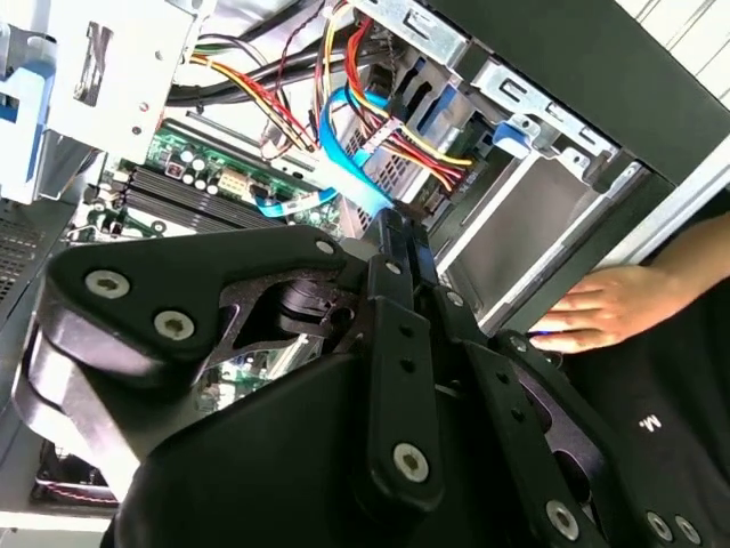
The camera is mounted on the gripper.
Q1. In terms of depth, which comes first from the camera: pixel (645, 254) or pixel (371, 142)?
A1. pixel (371, 142)

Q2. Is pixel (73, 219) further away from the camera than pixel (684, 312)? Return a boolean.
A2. false

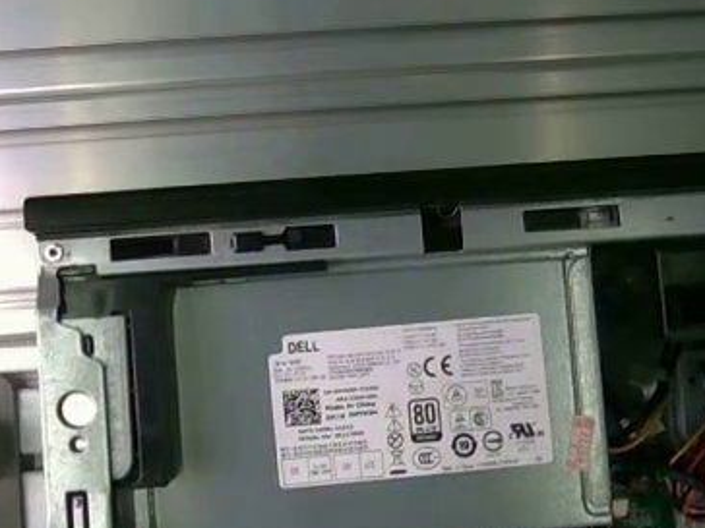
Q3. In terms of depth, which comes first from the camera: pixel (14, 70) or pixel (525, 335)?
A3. pixel (525, 335)

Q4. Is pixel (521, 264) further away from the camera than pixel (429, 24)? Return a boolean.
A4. false

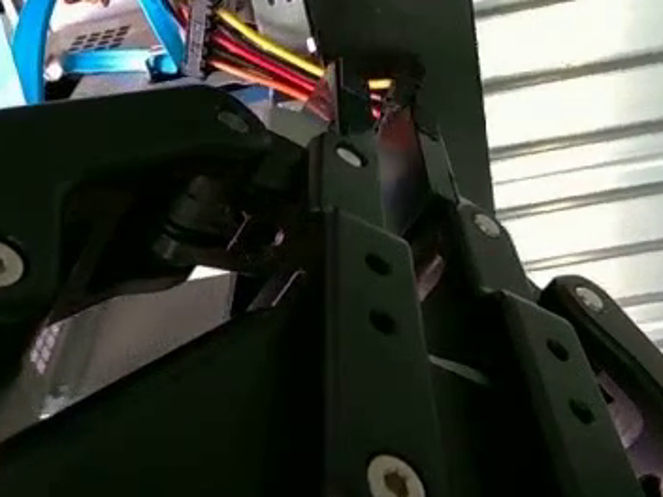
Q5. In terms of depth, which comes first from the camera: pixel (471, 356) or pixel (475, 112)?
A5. pixel (471, 356)

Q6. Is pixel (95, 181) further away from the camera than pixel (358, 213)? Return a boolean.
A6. false

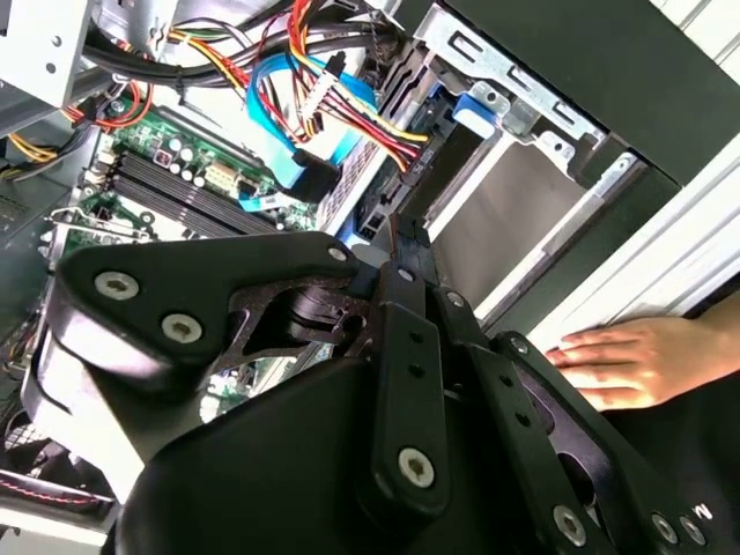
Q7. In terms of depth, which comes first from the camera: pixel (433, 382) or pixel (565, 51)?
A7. pixel (433, 382)

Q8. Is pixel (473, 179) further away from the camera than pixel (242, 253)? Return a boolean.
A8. true

